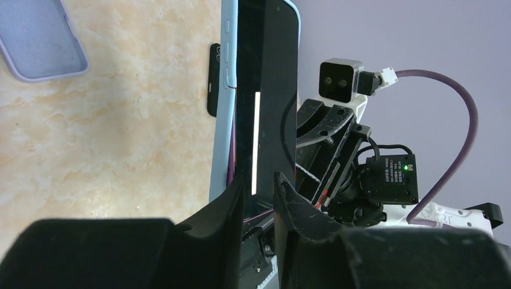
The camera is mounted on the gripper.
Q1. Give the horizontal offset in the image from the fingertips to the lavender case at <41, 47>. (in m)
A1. left by 0.245 meters

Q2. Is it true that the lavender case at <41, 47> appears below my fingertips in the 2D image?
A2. no

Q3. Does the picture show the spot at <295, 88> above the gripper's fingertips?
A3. yes

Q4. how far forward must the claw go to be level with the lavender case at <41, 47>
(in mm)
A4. 187 millimeters

